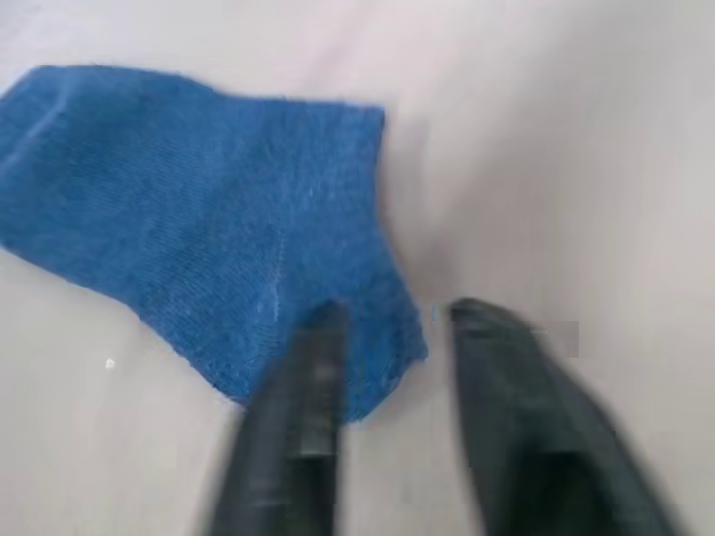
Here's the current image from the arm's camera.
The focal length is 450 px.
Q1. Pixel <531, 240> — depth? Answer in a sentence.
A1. The depth is 119 millimetres.

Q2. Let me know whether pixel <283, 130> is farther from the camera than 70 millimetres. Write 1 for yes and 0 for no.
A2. 1

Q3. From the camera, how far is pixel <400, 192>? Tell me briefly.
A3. Looks like 132 millimetres.

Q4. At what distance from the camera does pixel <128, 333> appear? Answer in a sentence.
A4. I'd estimate 137 millimetres.

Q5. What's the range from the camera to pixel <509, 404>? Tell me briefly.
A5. Estimated at 65 millimetres.

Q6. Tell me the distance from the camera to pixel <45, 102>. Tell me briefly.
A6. 144 millimetres.

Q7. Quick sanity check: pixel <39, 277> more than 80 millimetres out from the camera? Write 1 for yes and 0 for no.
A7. 1

